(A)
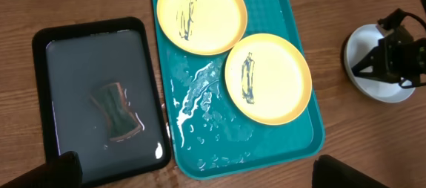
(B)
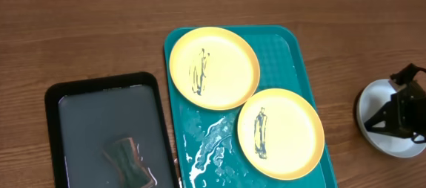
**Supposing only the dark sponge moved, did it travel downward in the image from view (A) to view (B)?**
yes

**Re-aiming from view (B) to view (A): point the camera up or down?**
down

